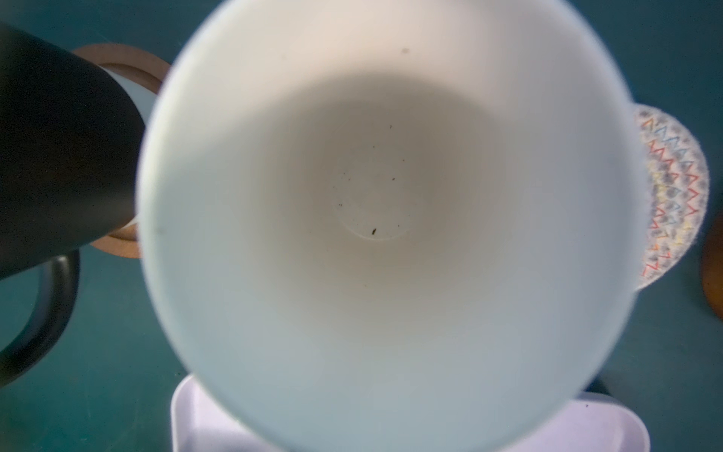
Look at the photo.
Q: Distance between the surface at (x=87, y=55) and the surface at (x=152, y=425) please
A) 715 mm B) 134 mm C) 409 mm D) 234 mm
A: D
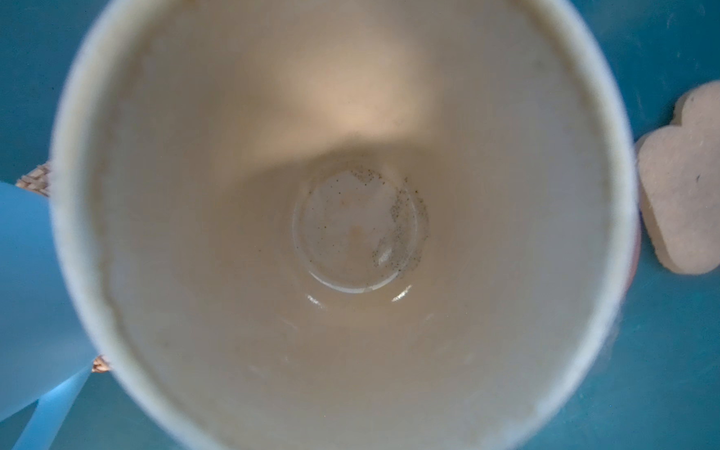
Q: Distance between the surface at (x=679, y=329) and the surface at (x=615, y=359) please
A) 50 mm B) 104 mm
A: A
